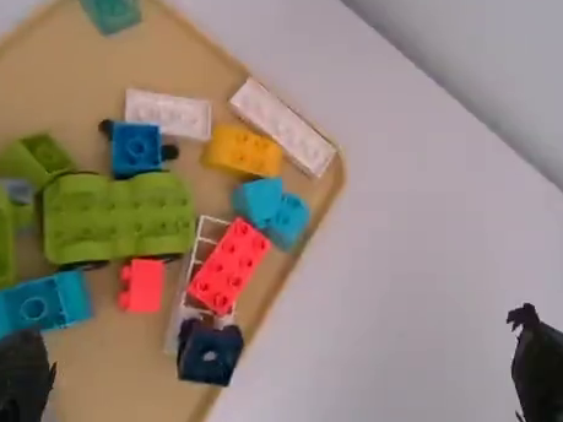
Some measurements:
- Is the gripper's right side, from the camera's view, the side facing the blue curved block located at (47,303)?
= no
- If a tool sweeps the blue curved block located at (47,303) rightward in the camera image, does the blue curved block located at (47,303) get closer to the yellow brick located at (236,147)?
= yes
